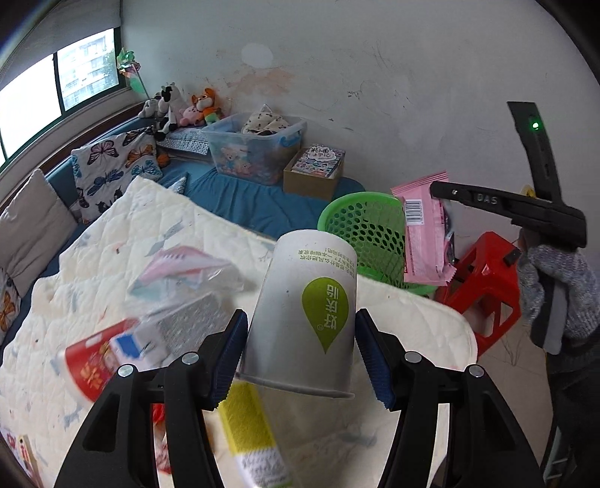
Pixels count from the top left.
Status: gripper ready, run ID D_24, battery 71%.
(1) Estimate the camera's range to the spot @ [251, 439].
Solution: approx. 13.0cm
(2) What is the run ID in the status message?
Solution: D_24
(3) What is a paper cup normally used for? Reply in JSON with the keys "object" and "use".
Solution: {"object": "paper cup", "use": "holding drinks"}
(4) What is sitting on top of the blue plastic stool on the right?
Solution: The plastic stool on the right is red, not blue.
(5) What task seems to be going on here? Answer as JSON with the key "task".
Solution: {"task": "picking up items from a messy surface and putting them in a basket"}
(6) Can you tell how far the spot at [360, 71] is from the camera?
Solution: approx. 68.2cm
(7) Depth comparison between the spot at [142, 146] and the green basket @ [369, 233]: which is farther?
Solution: the spot at [142, 146]
(8) I want to know how far the cardboard box @ [313, 173] is from the camera.
Solution: approx. 92.0cm
